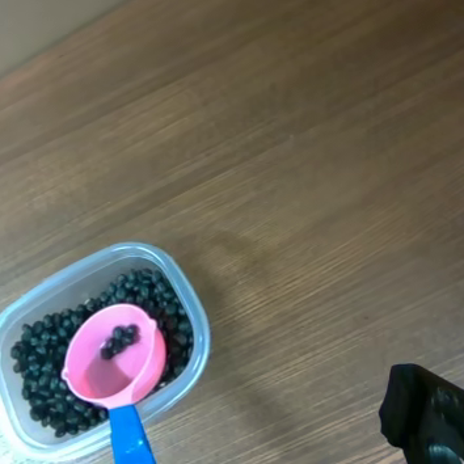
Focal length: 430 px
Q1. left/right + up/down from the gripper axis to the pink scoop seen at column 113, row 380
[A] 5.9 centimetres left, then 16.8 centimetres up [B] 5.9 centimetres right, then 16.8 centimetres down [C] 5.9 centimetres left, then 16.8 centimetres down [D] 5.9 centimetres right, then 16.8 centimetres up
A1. [C] 5.9 centimetres left, then 16.8 centimetres down

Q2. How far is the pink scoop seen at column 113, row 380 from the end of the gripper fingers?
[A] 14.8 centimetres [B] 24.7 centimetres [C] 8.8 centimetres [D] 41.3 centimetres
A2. [B] 24.7 centimetres

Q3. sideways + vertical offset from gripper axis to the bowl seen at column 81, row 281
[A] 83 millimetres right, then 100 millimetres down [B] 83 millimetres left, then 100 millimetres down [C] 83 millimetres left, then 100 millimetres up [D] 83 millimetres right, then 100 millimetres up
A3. [B] 83 millimetres left, then 100 millimetres down

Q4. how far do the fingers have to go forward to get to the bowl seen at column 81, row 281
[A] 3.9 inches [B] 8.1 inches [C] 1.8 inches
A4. [B] 8.1 inches

